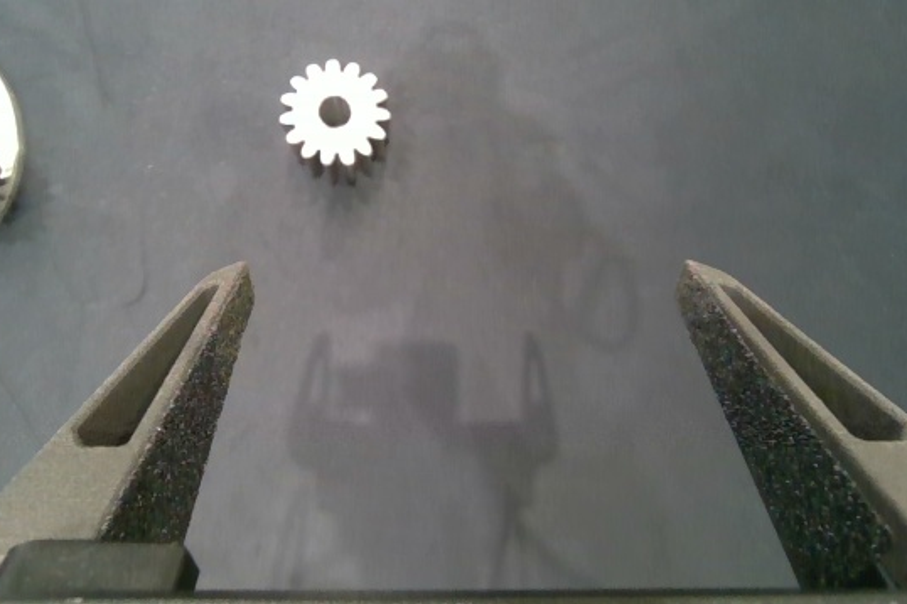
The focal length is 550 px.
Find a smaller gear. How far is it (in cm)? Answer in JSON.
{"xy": [336, 117], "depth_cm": 26.6}
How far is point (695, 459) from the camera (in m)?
0.284
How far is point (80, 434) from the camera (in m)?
0.081
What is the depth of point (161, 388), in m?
0.088
